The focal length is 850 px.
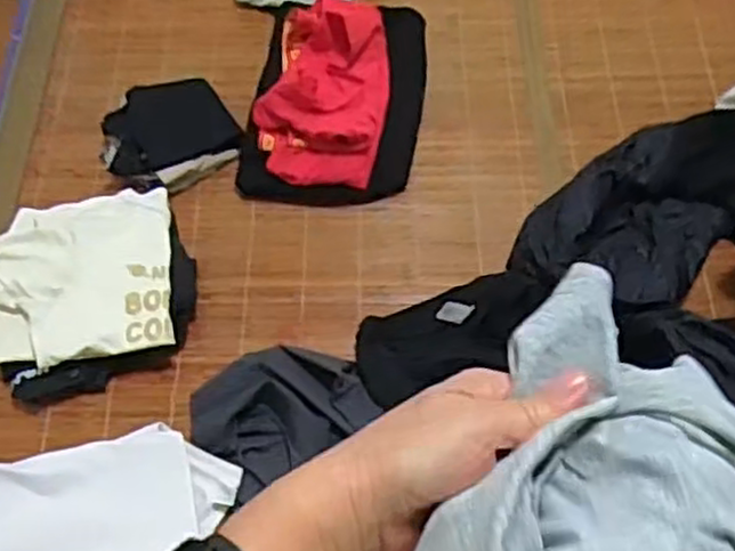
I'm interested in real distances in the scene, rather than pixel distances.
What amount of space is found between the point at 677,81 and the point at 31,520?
983mm

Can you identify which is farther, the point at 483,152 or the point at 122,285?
the point at 483,152

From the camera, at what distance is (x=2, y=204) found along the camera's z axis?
1.089 metres

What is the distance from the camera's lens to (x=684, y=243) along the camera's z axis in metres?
0.952

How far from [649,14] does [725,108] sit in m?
0.210

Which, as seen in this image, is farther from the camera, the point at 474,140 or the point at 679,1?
the point at 679,1

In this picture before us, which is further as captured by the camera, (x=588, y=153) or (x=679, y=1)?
(x=679, y=1)

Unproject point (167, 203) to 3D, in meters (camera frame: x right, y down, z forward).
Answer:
(-0.248, -0.089, 1.045)

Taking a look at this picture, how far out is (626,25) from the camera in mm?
1234

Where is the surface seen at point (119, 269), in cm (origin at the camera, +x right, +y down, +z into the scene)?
(-28.2, -0.6, 95.9)

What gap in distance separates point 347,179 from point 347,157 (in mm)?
28

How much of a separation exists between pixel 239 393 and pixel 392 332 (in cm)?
18.5

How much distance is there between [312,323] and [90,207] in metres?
0.306

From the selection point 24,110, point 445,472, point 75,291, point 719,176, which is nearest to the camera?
point 445,472

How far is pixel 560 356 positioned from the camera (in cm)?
37.3

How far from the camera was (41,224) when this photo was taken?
3.330ft

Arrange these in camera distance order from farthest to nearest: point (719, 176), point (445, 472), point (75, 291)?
point (719, 176) → point (75, 291) → point (445, 472)

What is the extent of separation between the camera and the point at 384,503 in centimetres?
33.5

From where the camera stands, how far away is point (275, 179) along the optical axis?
1.079 meters

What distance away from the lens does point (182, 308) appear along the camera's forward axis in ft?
3.197

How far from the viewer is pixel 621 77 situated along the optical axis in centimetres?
118.0

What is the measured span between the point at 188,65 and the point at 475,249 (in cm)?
51.0

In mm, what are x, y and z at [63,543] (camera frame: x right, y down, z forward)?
(-300, 264, 824)
